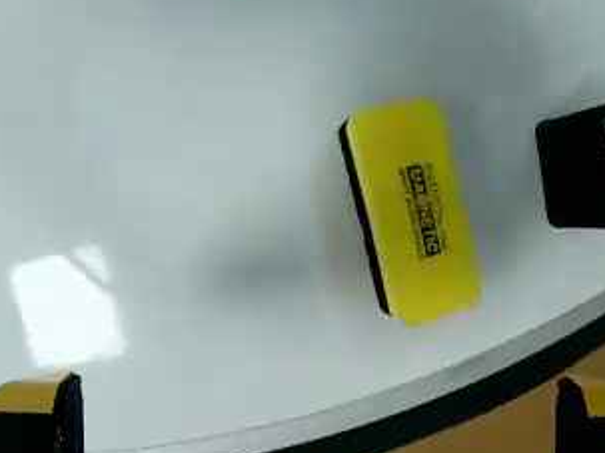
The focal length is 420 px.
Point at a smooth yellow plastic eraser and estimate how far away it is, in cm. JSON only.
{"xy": [400, 166], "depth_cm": 20.1}
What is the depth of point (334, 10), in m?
0.225
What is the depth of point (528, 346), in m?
0.245
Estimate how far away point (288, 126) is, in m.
0.217
